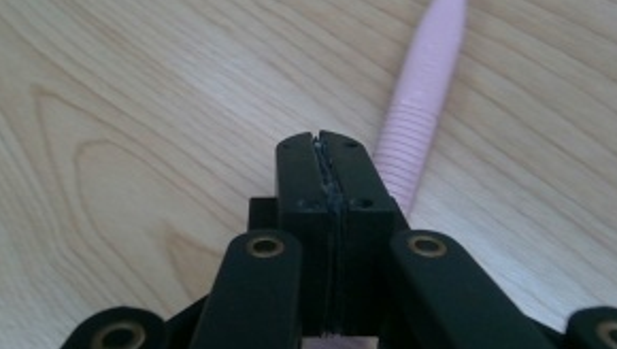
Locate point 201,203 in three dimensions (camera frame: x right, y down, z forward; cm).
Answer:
(-2.9, 0.8, 12.4)

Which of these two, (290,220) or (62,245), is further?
(62,245)

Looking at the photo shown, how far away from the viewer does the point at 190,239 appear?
0.394ft

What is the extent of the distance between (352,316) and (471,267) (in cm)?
2.2

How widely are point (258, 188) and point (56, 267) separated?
5.8 cm

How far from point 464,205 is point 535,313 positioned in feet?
0.091

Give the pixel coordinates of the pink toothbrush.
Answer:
(432, 71)

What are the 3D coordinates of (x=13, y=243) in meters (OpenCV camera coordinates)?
(-0.082, 0.019, 0.124)

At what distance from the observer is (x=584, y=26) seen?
0.440 feet

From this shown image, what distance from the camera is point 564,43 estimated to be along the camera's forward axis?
0.133 m

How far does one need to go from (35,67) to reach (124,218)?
0.069m

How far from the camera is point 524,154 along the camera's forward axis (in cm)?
12.1

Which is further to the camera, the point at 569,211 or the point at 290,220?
the point at 569,211

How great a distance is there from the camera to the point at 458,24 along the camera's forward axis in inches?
5.38

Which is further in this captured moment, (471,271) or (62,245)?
(62,245)

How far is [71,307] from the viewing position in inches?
4.56

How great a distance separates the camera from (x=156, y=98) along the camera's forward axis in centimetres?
13.8

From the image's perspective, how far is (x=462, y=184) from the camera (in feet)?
0.392
